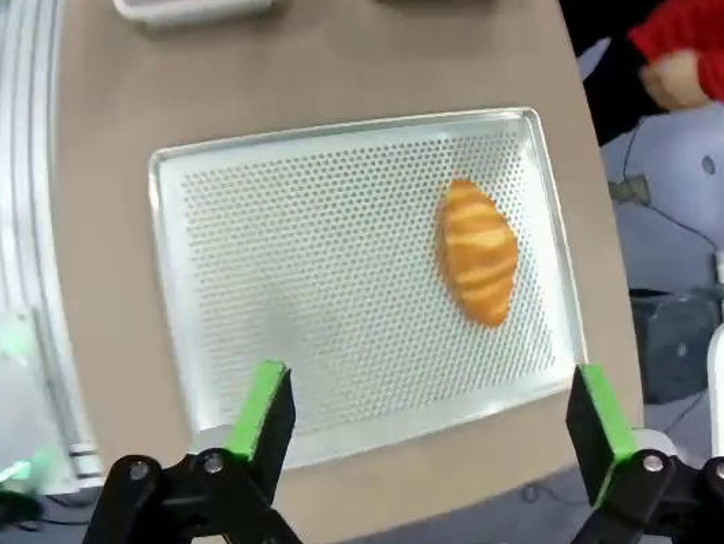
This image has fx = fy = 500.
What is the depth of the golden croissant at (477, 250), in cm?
48.9
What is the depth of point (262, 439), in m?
0.104
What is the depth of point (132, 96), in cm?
41.5
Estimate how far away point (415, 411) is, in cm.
46.3
